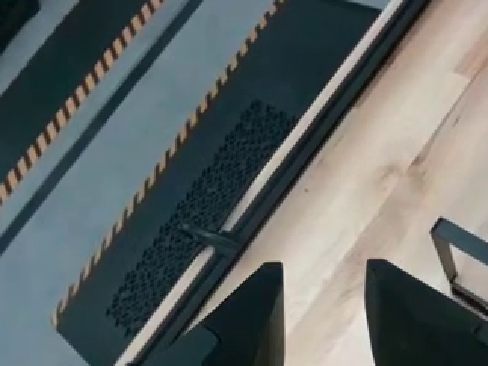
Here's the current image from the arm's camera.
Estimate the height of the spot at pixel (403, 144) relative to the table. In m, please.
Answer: about 0.000 meters
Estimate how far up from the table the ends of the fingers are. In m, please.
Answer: about 0.359 meters
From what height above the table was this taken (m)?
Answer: about 0.463 meters
